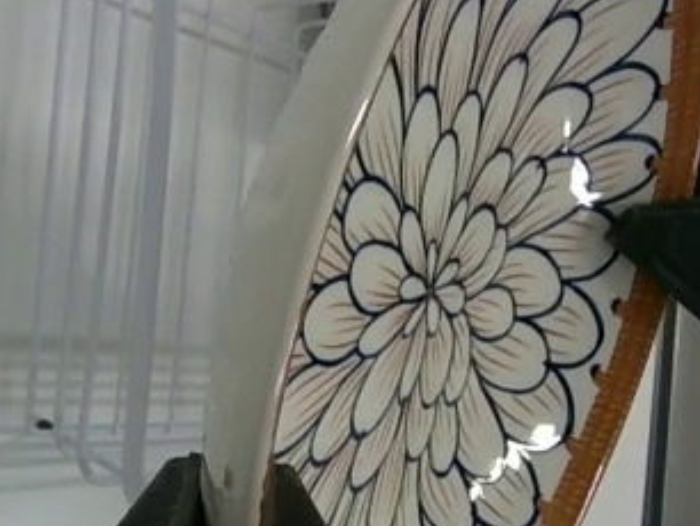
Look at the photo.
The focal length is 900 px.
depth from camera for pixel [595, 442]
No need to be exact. The depth is 10in.
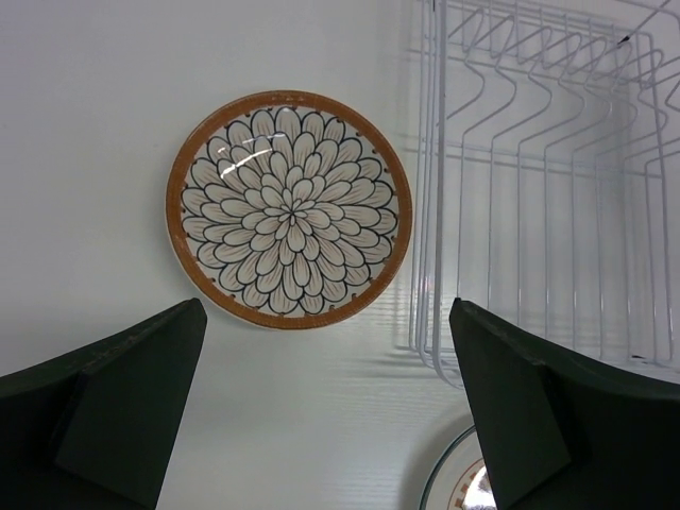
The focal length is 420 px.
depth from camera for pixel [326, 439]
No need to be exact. The depth is 14in.
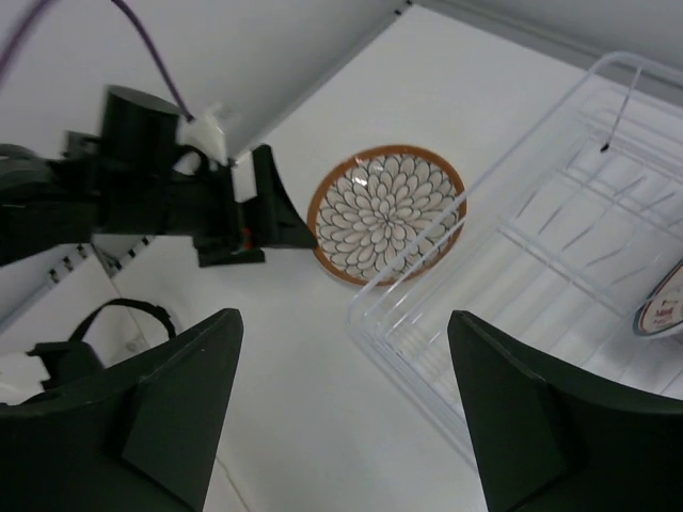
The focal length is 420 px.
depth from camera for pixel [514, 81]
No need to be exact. The depth is 24in.
